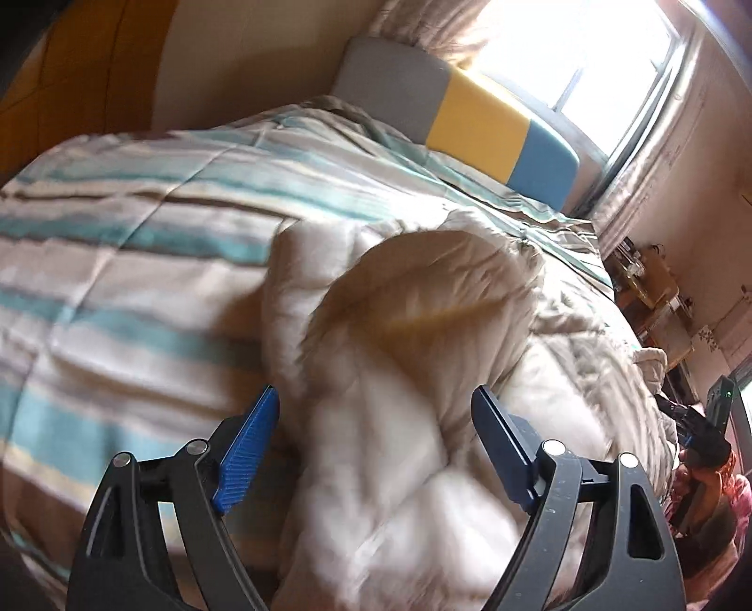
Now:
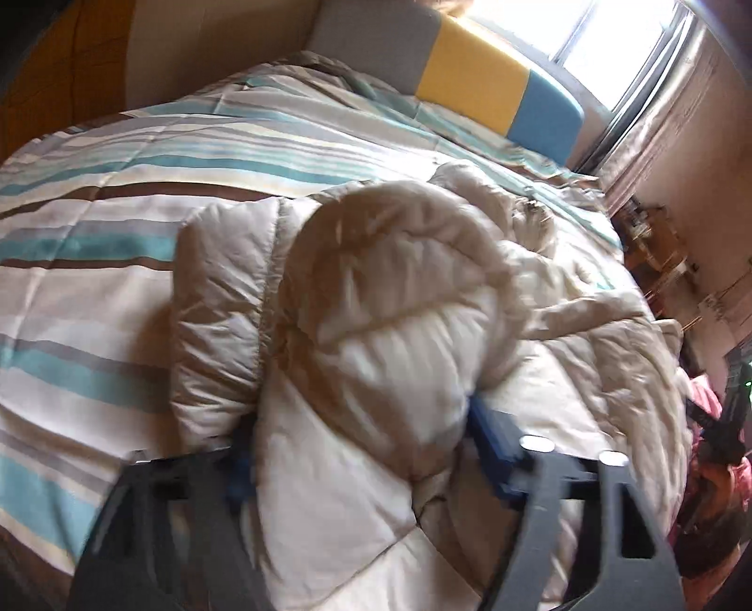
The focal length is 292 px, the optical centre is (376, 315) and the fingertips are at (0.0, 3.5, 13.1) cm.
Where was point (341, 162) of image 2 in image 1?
[371, 203]
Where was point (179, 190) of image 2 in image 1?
[243, 208]
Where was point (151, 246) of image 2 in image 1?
[224, 248]
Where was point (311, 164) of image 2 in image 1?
[347, 203]
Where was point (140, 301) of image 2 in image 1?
[220, 288]
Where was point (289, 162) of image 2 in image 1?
[329, 199]
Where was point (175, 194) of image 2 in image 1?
[240, 211]
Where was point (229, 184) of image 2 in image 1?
[285, 209]
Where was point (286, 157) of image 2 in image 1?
[327, 194]
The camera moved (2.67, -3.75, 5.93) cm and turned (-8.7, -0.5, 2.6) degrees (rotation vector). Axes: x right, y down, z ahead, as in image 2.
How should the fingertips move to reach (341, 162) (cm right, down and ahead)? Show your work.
Match in image 1: (371, 203)
Lens distortion: too large to triangulate
Depth ≈ 28.8 cm
Right of the camera ≈ -3.9 cm
Down from the camera ≈ -16.8 cm
Offset = (right, down, depth) − fingertips = (-3.9, -16.8, 28.8) − (0.0, 3.5, 13.1) = (-3.9, -20.3, 15.7) cm
Between the fingers? no
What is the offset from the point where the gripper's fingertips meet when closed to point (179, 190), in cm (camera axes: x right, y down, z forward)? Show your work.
Match in image 1: (243, 208)
Lens distortion: too large to triangulate
Depth ≈ 19.1 cm
Right of the camera ≈ -16.9 cm
Down from the camera ≈ -10.8 cm
Offset = (right, down, depth) − fingertips = (-16.9, -10.8, 19.1) − (0.0, 3.5, 13.1) = (-16.9, -14.3, 6.0) cm
Between the fingers? no
